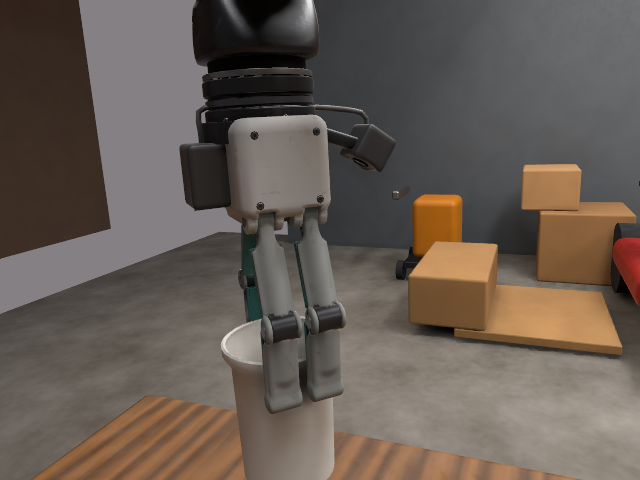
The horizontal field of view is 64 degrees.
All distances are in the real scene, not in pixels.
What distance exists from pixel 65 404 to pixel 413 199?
390.4 centimetres

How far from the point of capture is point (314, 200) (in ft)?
0.90

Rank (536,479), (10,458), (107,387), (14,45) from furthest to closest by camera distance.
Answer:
(14,45), (107,387), (10,458), (536,479)

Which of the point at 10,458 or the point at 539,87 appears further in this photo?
the point at 539,87

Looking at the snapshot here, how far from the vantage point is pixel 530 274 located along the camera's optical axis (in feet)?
15.00

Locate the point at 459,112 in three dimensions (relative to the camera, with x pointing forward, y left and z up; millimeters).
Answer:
(5145, -1414, 1293)

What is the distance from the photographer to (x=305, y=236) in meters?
0.28

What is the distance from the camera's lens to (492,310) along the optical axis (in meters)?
3.56

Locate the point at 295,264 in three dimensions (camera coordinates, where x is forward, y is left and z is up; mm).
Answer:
(5269, 254, -254)

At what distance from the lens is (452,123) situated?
5.19 metres

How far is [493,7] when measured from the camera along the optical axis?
15.809 ft

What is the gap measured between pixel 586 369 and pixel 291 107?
3085 millimetres

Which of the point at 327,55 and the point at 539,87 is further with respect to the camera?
the point at 327,55

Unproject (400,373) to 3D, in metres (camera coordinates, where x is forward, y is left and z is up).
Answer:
(2.898, -0.460, -0.762)

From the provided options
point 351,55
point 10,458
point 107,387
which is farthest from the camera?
point 351,55

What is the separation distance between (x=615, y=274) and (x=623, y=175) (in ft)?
4.34

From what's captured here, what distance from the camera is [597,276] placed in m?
4.17

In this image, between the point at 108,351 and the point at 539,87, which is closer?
the point at 108,351

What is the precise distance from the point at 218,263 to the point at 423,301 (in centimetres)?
277.6

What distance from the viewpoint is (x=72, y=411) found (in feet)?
8.74

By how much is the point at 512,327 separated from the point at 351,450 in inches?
104.42

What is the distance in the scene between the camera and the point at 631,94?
14.954 ft

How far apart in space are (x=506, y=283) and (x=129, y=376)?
3.08m
